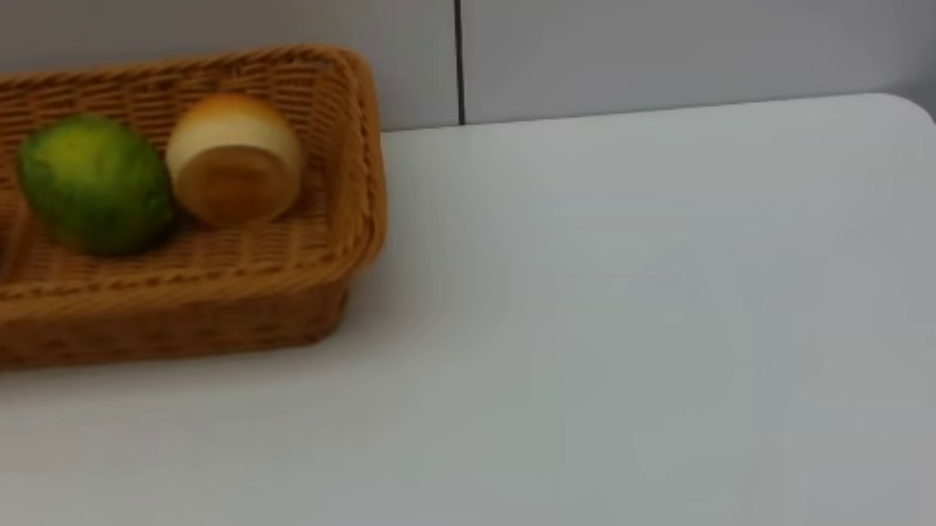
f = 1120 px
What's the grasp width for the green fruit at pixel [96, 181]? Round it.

Approx. 7 cm.

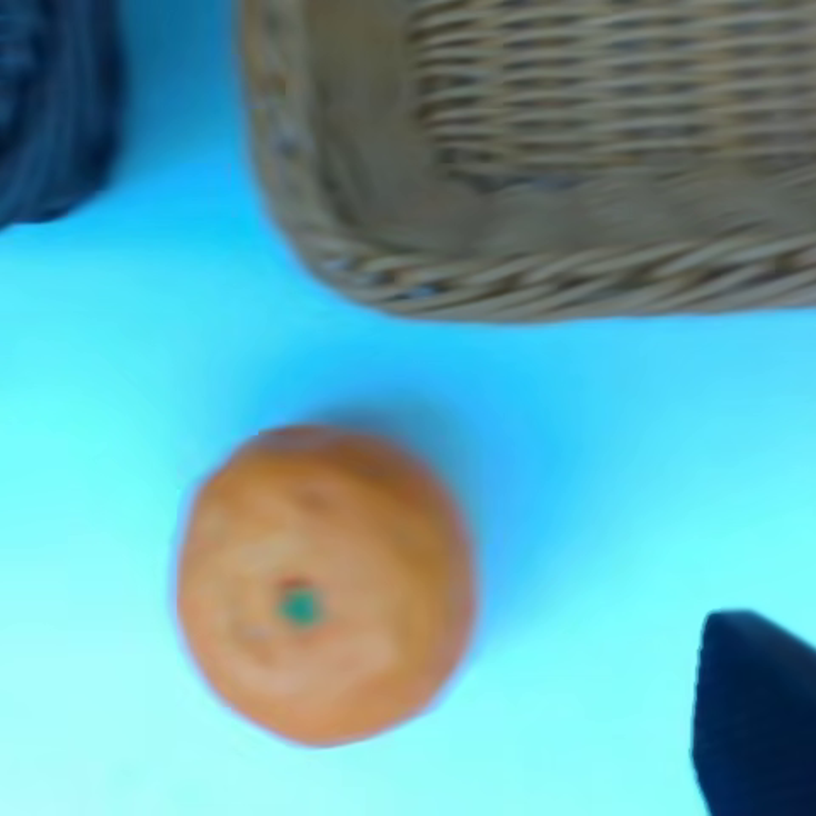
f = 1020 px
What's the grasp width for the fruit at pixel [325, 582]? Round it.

Approx. 7 cm.

